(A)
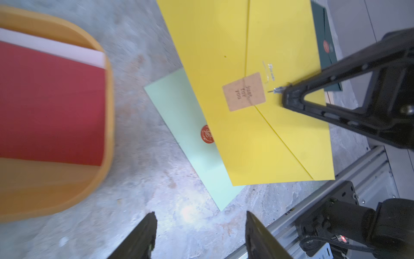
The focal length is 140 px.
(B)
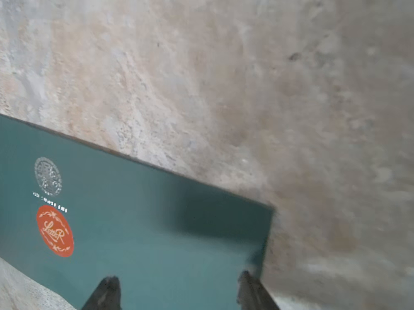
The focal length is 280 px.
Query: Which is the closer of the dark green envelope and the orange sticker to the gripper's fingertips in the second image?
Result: dark green envelope
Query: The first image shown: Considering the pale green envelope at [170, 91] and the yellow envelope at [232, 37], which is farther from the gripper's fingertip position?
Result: pale green envelope
